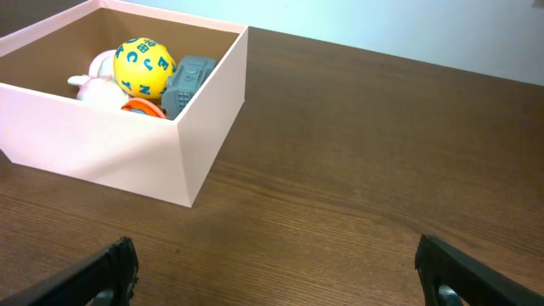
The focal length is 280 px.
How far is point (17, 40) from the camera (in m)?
0.248
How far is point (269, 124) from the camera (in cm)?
36.1
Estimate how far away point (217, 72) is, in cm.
24.4
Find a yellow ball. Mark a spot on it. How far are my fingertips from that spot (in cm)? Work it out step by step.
Where the fingertips would meet: at (269, 253), depth: about 9.5 cm
Yellow ball: at (144, 63), depth: about 28.3 cm
Forward = object depth - fingertip depth = 28.3 - 9.5 = 18.8 cm
Right of the fingertips: about -12.9 cm
Down from the fingertips: about -12.7 cm
Distance = sqrt(forward^2 + right^2 + down^2) = sqrt(18.8^2 + (-12.9)^2 + (-12.7)^2) = 26.1 cm
